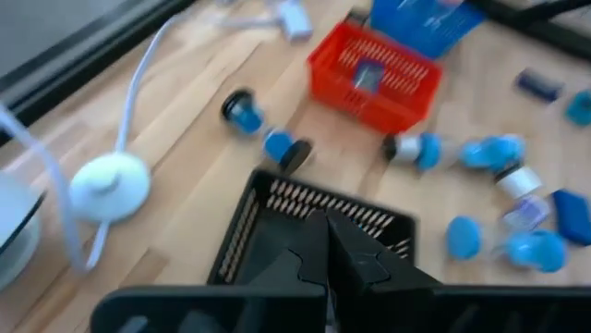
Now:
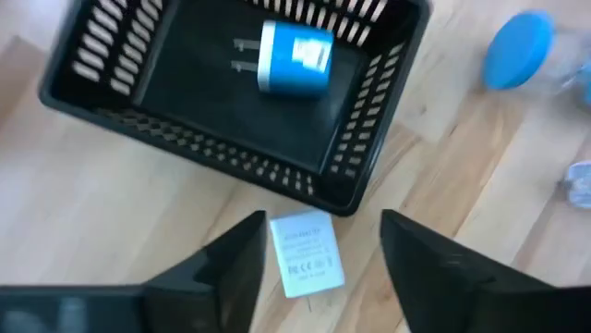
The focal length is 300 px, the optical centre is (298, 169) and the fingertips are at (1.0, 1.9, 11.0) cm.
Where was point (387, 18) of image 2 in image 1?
[391, 225]
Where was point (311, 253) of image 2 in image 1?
out of view
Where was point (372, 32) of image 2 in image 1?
[384, 232]
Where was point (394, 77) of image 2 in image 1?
[411, 258]
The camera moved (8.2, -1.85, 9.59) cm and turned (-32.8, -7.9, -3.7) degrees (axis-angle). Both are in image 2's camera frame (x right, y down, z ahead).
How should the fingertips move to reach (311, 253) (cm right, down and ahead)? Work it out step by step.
In image 1: out of view, so can't triangulate
Estimated depth: about 17.1 cm
Right of the camera = (x - centre x) * depth / focal length = (311 - 298) * 17.1 / 300 = 0.7 cm
Down from the camera = (y - centre y) * depth / focal length = (253 - 169) * 17.1 / 300 = 4.8 cm
From the fingertips = (right, down, depth) - fingertips = (0.7, 4.8, 17.1) - (1.0, 1.9, 11.0) = (-0.3, 2.9, 6.1) cm
Between the fingers? no
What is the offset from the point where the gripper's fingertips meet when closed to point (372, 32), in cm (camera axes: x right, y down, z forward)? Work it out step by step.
In image 1: (384, 232)
Lens distortion: small
Without the rotation = (384, 232) rotated by (32.8, 7.9, 3.7) degrees = (438, 60)
Parallax in x = 438 - 372 = 66 px
Pixels from centre = 438 - 298 = 140 px
Depth = (focal length * move right - pixels from centre * move ahead) / parallax = (300 * 8.2 - 140 * 9.59) / 66 = (2460 - 1342.6) / 66 = 1117.4 / 66 = 16.9 cm
Right of the camera = (x - centre x) * depth / focal length = (372 - 298) * 16.9 / 300 = 4.2 cm
Down from the camera = (y - centre y) * depth / focal length = (32 - 169) * 16.9 / 300 = -7.7 cm
From the fingertips = (right, down, depth) - fingertips = (4.2, -7.7, 16.9) - (1.0, 1.9, 11.0) = (3.2, -9.6, 5.9) cm
Between the fingers? no
